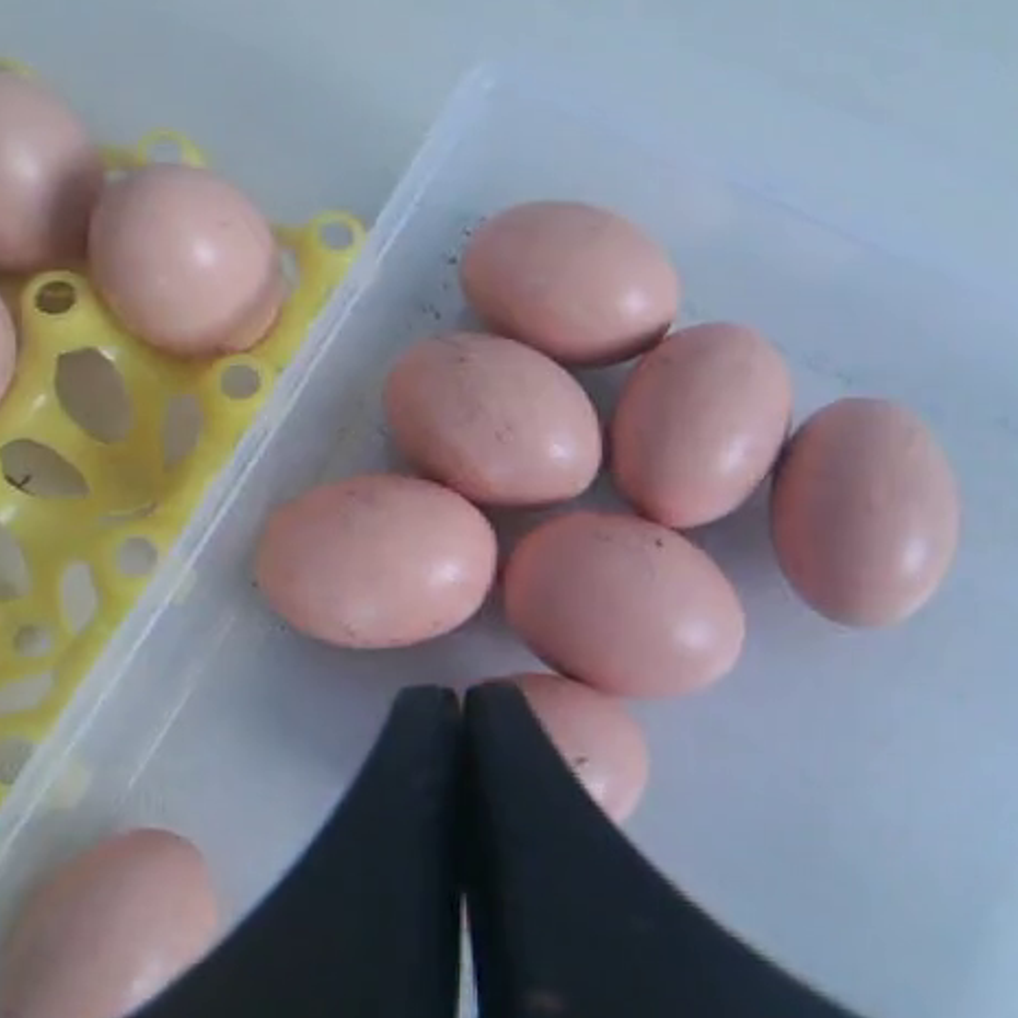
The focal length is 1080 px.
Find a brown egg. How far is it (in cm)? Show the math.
Location: (865, 502)
Endpoints: (864, 399), (864, 625)
Size in pixels = 625 − 399 = 226 px
Real size ≈ 5.6 cm
Distance from the camera = focal length × real size ÷ size in pixels = 1080 × 5.6 ÷ 226 = 26.8 cm
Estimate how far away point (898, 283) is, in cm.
32.4
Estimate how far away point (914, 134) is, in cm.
34.2
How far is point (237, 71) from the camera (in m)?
0.334
